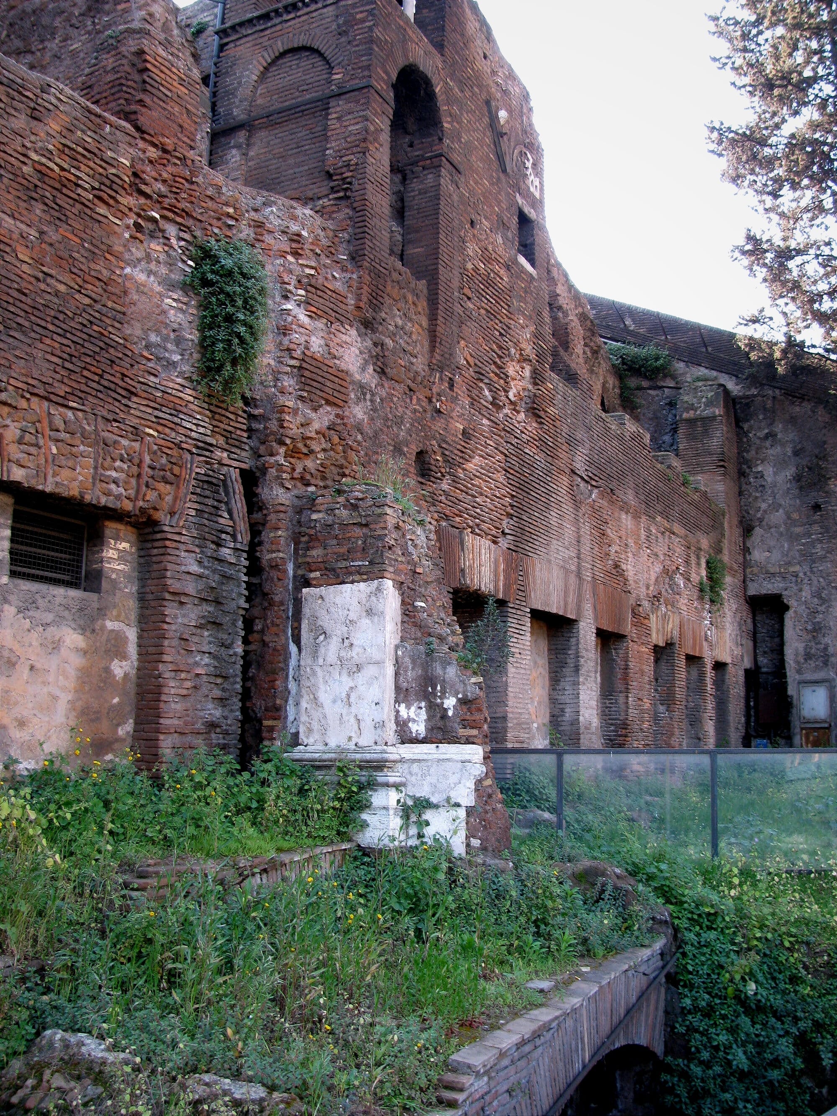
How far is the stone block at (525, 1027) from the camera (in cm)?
492.2
